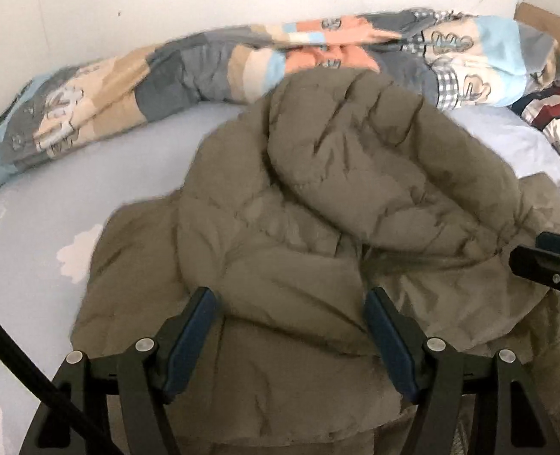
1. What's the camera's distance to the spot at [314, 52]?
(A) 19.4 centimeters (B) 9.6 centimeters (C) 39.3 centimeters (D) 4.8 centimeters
(C)
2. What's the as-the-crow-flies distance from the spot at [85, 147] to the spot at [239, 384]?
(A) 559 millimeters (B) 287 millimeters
(A)
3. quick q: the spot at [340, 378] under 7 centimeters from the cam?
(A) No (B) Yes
(A)
